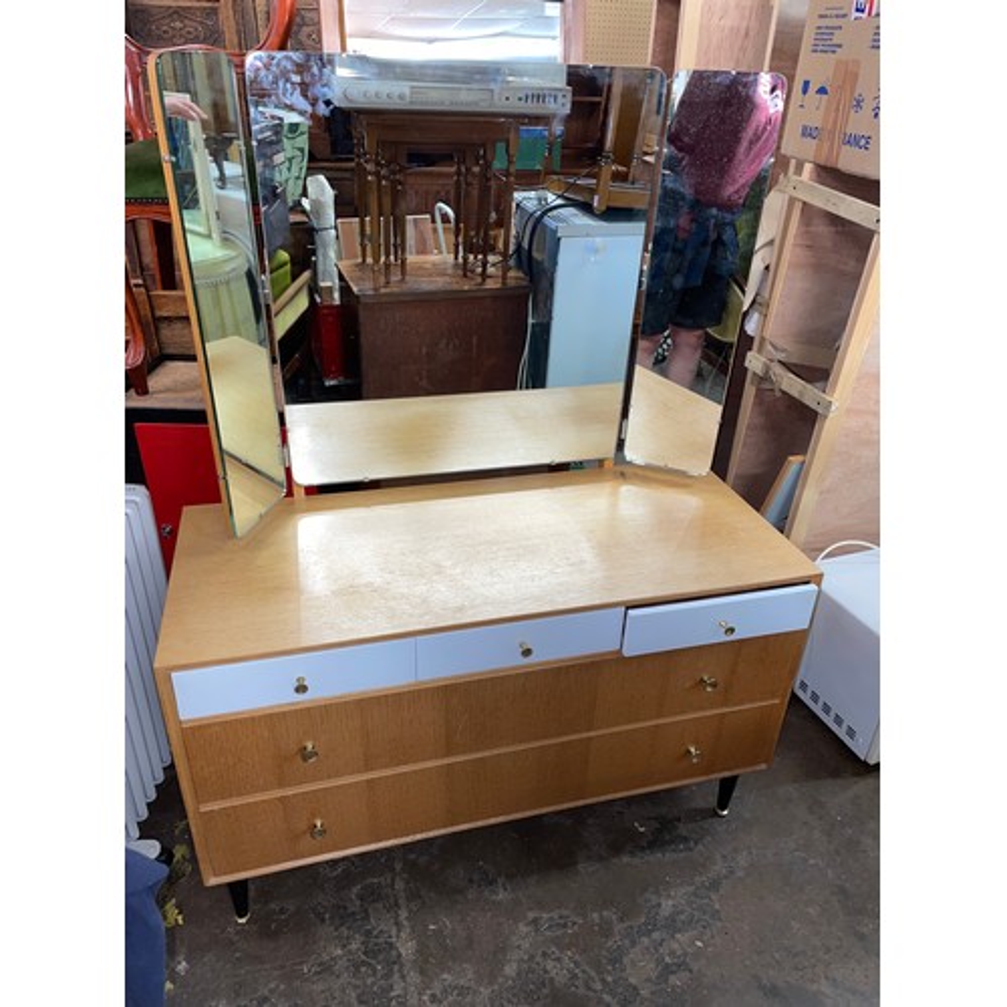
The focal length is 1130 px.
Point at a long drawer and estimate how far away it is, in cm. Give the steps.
Position in the image: (480, 713)
Edge pixels: (190, 762), (800, 653)
Size in the image = sqrt((800 - 190)^2 + (762 - 653)^2) = 620 px
Real size: about 115.9 cm
Depth = focal length * real size / size in the image = 1130 * 115.9 / 620 = 211.2 cm
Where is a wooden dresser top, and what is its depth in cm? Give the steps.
Position in the image: (458, 558)
Edge pixels: (168, 595), (772, 528)
Size in the image = sqrt((772 - 168)^2 + (595 - 528)^2) = 608 px
Real size: about 117.1 cm
Depth = focal length * real size / size in the image = 1130 * 117.1 / 608 = 217.6 cm
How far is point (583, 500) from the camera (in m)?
2.377
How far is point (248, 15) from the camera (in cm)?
319.4
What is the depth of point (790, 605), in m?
2.199
